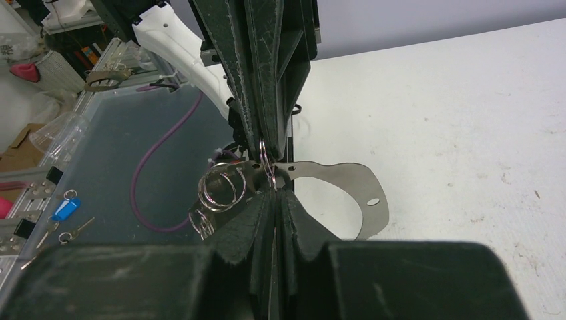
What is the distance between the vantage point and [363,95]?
1.919 ft

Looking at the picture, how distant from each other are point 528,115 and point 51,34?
155.2cm

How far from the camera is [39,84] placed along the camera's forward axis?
83.87 inches

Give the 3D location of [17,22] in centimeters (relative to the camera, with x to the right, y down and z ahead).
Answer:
(-185.6, -96.8, 202.3)

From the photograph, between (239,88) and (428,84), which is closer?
(239,88)

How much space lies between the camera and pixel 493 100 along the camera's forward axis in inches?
20.23

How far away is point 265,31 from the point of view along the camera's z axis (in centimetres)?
13.0

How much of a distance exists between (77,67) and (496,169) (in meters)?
1.912

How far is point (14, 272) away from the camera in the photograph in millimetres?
499

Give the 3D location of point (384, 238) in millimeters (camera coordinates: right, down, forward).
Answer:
(147, 112, 411)

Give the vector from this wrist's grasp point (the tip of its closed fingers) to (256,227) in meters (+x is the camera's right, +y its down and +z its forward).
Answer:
(-0.005, 0.003, -0.057)

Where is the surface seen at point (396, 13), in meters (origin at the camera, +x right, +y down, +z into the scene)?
(0.247, -0.311, 0.612)

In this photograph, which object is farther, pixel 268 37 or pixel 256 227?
pixel 268 37

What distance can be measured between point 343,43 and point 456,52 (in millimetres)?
239

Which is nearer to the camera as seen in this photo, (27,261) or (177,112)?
(27,261)

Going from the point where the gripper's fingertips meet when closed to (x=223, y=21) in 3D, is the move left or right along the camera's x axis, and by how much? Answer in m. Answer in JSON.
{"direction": "left", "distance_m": 0.023}

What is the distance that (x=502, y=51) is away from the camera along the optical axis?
58.0 cm

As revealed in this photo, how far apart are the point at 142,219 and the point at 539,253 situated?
0.591 meters

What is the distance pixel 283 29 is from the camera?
0.161 meters

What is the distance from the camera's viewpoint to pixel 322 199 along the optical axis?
46.6 cm

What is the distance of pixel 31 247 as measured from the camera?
1.719 ft

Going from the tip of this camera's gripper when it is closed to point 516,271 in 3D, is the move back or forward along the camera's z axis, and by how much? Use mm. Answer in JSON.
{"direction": "forward", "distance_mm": 205}

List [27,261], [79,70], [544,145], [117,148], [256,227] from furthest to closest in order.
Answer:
[79,70], [117,148], [27,261], [544,145], [256,227]

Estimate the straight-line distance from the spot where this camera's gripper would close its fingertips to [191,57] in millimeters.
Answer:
346

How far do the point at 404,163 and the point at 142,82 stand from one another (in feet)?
2.209

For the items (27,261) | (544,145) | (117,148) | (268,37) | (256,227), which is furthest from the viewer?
(117,148)

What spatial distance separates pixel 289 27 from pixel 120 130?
638 mm
